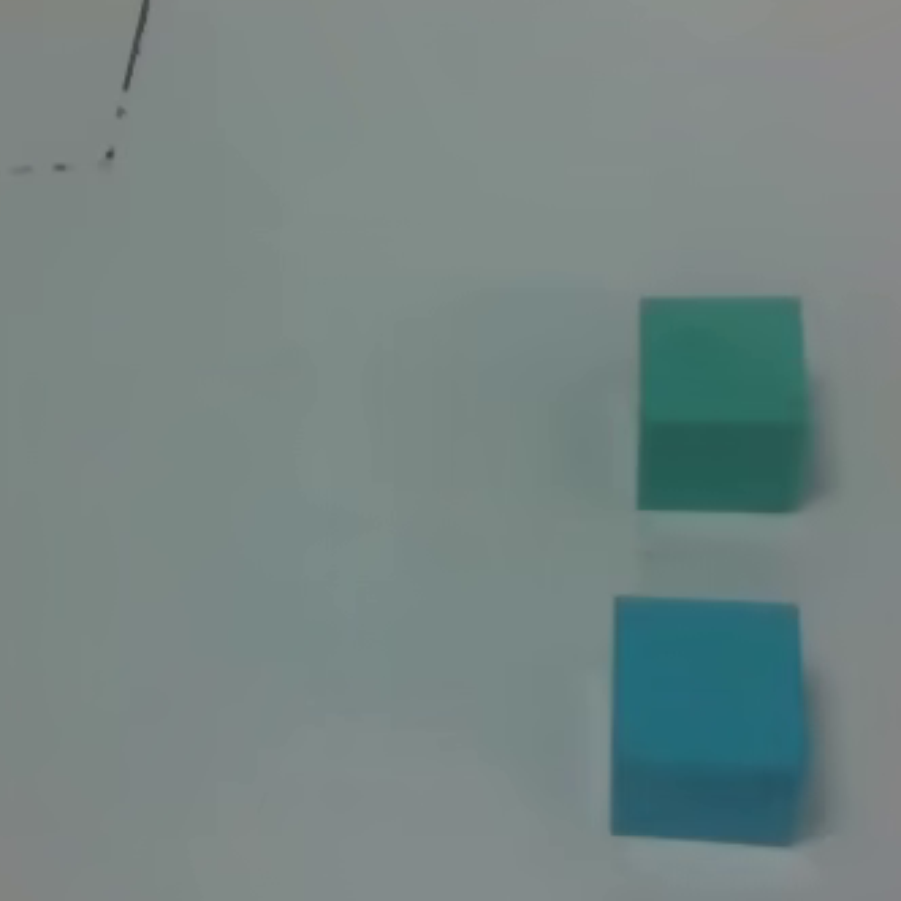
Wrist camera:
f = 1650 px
Q1. What gripper opening do I need for the blue cube at pixel [706, 712], in millimetres?
A1. 40

Q2. I'd like the distance from the camera to the template at pixel [6, 66]. Give it in millimetres.
A2. 590

